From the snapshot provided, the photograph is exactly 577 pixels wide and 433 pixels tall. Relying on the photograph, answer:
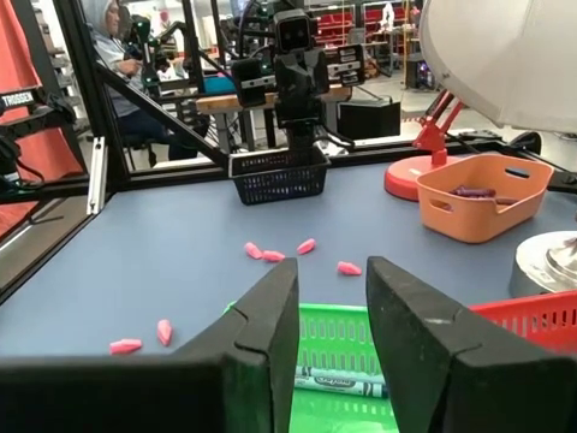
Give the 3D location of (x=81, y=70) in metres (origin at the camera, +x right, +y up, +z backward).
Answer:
(-0.363, 0.255, -0.683)

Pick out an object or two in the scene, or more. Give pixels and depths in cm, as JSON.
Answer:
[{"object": "green crayon", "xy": [338, 385], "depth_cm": 27.7}]

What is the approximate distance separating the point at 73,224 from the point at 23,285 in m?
0.18

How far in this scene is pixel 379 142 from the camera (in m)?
0.82

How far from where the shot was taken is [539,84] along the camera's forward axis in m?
0.33

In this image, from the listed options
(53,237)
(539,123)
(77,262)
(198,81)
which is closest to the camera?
(539,123)

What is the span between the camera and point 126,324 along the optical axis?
37.5 centimetres

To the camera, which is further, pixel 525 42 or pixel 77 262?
pixel 77 262

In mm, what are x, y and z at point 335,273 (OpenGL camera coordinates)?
(50, -60, -413)

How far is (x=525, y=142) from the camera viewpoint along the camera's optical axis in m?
0.66

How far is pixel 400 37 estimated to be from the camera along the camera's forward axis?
4.46 metres

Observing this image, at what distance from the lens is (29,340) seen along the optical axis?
1.207 feet

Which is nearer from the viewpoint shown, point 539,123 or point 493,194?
point 539,123

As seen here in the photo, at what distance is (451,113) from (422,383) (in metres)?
0.58

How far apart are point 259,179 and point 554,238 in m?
0.39

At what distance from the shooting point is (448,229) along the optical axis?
0.44 metres

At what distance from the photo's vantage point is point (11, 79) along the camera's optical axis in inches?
122.18

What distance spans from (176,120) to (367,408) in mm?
625
